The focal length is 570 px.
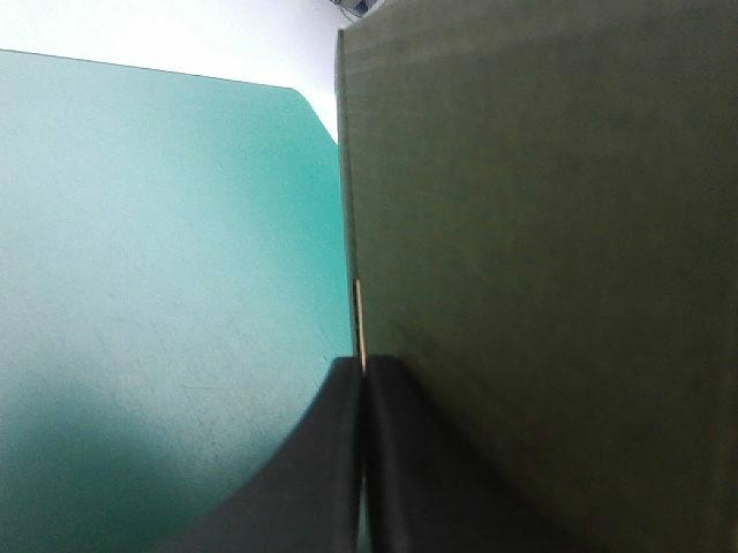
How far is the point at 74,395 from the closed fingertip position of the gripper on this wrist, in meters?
0.308

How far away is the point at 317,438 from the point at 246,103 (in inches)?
26.58

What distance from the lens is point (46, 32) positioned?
574mm

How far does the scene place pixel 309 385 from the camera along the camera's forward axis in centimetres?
51.5

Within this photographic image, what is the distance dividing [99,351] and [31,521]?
11.1cm

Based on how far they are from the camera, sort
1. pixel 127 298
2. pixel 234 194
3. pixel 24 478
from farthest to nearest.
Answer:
pixel 234 194 → pixel 127 298 → pixel 24 478

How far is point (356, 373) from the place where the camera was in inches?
4.18

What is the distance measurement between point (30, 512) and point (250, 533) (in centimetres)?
32.0

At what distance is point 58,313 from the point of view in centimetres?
38.3

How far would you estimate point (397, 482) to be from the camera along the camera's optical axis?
0.073 metres

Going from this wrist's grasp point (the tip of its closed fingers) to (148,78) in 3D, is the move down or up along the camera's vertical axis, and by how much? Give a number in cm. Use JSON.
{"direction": "up", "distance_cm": 20.6}

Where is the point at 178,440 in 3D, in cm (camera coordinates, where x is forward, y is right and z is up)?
(39.4, -12.8, -13.2)

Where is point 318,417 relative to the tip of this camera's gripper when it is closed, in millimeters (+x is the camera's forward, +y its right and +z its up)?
(-30, -9, 5)

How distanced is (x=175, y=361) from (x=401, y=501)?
0.391m

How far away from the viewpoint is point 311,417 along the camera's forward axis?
90mm

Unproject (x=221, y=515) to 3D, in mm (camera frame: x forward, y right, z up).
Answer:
(65, -16, -30)

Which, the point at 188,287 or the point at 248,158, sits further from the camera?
the point at 248,158

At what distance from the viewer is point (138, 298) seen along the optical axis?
1.424 ft

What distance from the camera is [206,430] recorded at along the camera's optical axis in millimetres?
415

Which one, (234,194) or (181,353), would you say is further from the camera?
(234,194)

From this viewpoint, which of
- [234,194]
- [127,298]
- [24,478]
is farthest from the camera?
[234,194]

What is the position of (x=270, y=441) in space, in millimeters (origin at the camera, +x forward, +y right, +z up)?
(450, -74, -152)

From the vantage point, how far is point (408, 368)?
0.110 metres

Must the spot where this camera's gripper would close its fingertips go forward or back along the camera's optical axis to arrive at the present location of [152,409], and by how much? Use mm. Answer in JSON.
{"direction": "forward", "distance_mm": 273}

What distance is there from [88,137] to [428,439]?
1.598 ft

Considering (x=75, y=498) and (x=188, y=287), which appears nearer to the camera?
(x=75, y=498)

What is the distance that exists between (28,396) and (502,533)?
0.356 meters
